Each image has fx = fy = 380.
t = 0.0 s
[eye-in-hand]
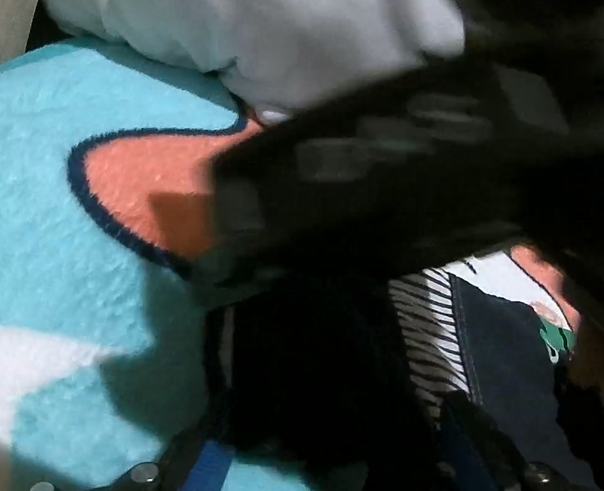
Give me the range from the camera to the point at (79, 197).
The point at (79, 197) sits about 13.4 centimeters away.

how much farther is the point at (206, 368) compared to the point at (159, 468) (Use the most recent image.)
by 4.4 centimeters

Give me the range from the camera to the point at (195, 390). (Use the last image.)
Roughly 10.9 centimeters from the viewpoint.

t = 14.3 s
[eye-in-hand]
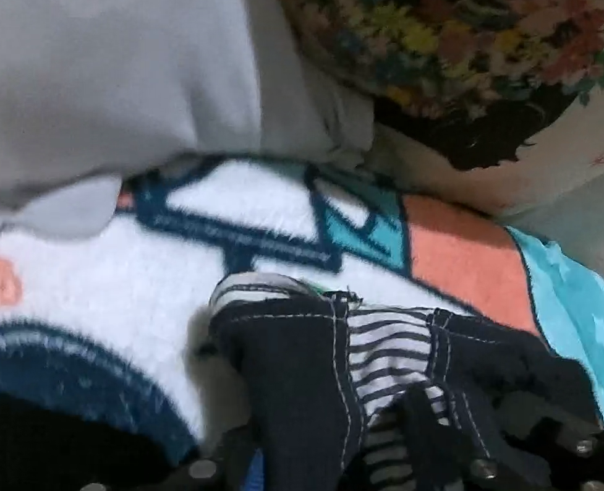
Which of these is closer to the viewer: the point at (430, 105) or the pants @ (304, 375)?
The pants @ (304, 375) is in front.

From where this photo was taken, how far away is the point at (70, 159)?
Roughly 12.6 centimeters.

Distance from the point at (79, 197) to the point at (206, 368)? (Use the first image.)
Approximately 8.6 centimeters.

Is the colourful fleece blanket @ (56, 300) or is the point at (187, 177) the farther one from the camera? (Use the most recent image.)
The point at (187, 177), it's more distant.

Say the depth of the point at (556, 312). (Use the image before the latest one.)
Around 29.3 centimeters.

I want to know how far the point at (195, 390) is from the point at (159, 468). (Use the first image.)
It's about 3.8 centimeters.

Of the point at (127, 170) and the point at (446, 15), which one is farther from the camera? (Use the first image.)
The point at (446, 15) is further.

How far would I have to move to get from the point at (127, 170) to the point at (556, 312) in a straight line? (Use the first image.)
~35.6 centimeters

